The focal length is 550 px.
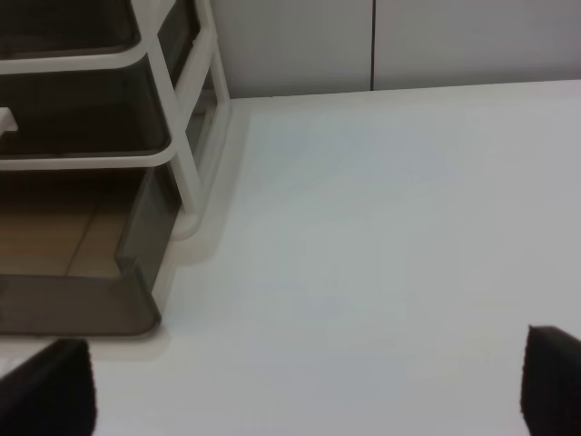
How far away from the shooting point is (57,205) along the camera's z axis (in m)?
0.577

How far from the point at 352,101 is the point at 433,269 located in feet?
0.910

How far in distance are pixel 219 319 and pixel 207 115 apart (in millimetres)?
291

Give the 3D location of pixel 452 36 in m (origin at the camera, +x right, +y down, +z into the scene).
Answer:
(0.197, -0.222, 0.663)

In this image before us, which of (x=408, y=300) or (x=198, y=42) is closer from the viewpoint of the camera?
(x=408, y=300)

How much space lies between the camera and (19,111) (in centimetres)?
44.4

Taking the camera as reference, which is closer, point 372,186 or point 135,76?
point 135,76

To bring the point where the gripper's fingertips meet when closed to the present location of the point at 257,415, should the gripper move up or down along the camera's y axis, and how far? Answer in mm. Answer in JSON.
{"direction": "down", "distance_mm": 108}

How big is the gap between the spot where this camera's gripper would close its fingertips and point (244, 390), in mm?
307

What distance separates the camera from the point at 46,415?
0.095 metres

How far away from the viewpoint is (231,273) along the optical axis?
1.620ft

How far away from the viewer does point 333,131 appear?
24.83 inches

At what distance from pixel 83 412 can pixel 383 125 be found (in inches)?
22.00

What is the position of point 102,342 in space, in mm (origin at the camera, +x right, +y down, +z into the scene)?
(-154, 100, 454)

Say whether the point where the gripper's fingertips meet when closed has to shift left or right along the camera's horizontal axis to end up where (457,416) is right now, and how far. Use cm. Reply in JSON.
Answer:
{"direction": "right", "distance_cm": 11.2}

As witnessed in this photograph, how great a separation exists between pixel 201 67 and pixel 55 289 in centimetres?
27.9

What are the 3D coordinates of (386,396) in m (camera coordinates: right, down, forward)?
(0.070, 0.125, 0.396)

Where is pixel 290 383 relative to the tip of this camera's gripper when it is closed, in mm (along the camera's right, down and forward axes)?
(-4, 90, 290)

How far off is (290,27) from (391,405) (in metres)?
0.463

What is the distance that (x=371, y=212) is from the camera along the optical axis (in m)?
0.530

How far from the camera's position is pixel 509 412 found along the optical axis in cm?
37.9

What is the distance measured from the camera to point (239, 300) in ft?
1.546

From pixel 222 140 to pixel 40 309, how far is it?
0.291 m

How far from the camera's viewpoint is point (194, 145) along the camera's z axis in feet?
1.949

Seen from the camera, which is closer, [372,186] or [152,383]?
[152,383]
